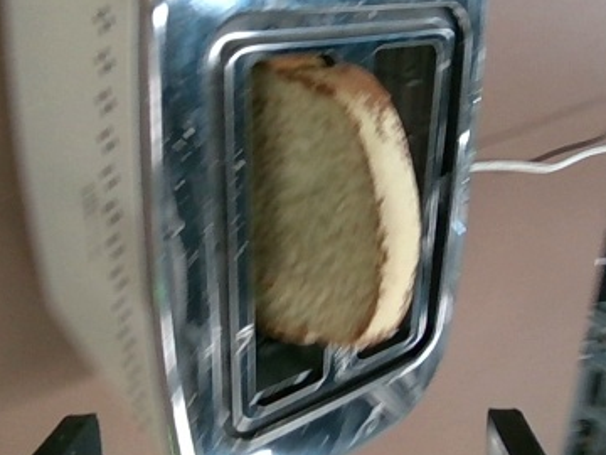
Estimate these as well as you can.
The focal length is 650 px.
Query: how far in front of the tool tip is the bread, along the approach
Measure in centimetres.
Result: 5.5 centimeters.
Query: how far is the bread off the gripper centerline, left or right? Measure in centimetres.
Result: Right: 0.9 centimeters.
